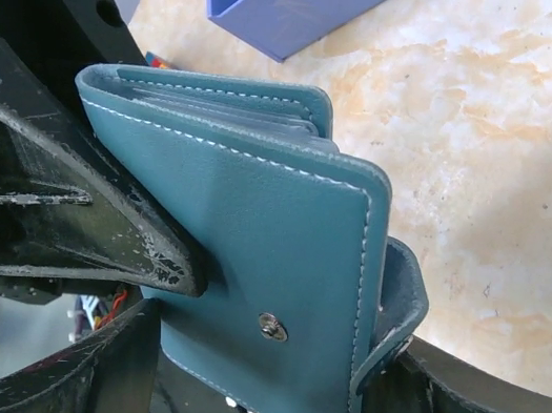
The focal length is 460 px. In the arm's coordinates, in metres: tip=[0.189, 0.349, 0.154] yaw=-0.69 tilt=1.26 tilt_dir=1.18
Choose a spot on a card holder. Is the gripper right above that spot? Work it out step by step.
Card holder: at (289, 333)
Spot straight below the gripper: (254, 307)
Error right in the picture: about 0.034 m
Error up in the picture: about -0.012 m
Picture right, in the arm's axes = (cos(yaw), sin(yaw)) = (cos(-0.69), sin(-0.69)) = (0.771, -0.637)
Picture up, in the arm's axes = (-sin(yaw), cos(yaw)) = (0.637, 0.771)
Move = error right * picture right + error up * picture up = 0.034 * (0.771, -0.637) + (-0.012) * (0.637, 0.771) = (0.019, -0.031) m
Goal = tip + move = (0.189, 0.349) + (0.019, -0.031) = (0.208, 0.318) m
Distance to move = sqrt(0.019^2 + (-0.031)^2) = 0.036 m
Lined up (within 0.02 m)? 0.036 >= 0.02, so no
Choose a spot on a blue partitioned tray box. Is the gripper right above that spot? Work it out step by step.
Blue partitioned tray box: at (280, 20)
Spot straight below the gripper: (254, 307)
Error right in the picture: about -0.065 m, after correcting for the viewing angle (in raw pixels, the point is right of the landing spot)
Error up in the picture: about 0.215 m
Picture right, in the arm's axes = (cos(yaw), sin(yaw)) = (cos(-0.69), sin(-0.69)) = (0.771, -0.637)
Picture up, in the arm's axes = (-sin(yaw), cos(yaw)) = (0.637, 0.771)
Move = error right * picture right + error up * picture up = -0.065 * (0.771, -0.637) + 0.215 * (0.637, 0.771) = (0.087, 0.207) m
Goal = tip + move = (0.189, 0.349) + (0.087, 0.207) = (0.276, 0.556) m
Distance to move = sqrt(0.087^2 + 0.207^2) = 0.225 m
Lined up (within 0.02 m)? 0.225 >= 0.02, so no
